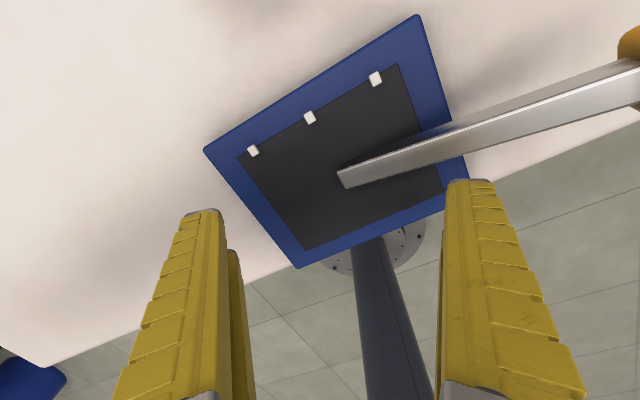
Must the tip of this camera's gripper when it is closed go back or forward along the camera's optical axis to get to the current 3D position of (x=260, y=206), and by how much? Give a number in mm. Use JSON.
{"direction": "forward", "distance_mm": 49}

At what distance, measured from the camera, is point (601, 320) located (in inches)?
55.59

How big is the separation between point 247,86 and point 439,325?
0.575 feet

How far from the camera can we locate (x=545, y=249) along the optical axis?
1.187m

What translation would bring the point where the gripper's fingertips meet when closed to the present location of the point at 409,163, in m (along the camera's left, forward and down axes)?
(-0.046, 0.001, -0.037)

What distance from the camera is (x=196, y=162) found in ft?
0.649

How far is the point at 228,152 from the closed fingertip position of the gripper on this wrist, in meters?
0.091

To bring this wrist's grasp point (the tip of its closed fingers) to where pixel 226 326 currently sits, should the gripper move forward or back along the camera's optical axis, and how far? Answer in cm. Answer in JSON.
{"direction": "back", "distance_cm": 6.5}

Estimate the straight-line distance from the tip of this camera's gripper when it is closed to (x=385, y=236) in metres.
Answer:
0.911

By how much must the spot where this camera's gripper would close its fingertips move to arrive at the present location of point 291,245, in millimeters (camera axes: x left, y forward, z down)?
(32, 66, 24)

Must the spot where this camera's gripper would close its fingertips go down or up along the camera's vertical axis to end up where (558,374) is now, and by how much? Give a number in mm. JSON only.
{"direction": "down", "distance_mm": 19}

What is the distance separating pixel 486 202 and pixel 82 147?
0.276 meters

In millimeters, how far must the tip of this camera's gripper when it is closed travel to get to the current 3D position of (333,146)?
56

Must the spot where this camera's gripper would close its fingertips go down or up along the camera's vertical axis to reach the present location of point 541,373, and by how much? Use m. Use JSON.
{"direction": "down", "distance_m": 0.019}

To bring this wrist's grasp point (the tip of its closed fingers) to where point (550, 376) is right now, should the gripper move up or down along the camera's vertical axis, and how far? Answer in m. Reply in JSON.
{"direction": "down", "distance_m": 0.019}

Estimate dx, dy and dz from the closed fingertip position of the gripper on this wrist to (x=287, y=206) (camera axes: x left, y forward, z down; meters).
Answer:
(0.033, 0.045, -0.010)

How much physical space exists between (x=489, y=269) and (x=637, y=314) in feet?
7.381

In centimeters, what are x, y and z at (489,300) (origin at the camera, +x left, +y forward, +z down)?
(-4.4, 6.4, 2.6)

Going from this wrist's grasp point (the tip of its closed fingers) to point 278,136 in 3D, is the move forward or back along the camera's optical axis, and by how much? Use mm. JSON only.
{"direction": "forward", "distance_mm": 20}

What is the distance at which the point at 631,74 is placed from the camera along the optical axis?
3.77 inches
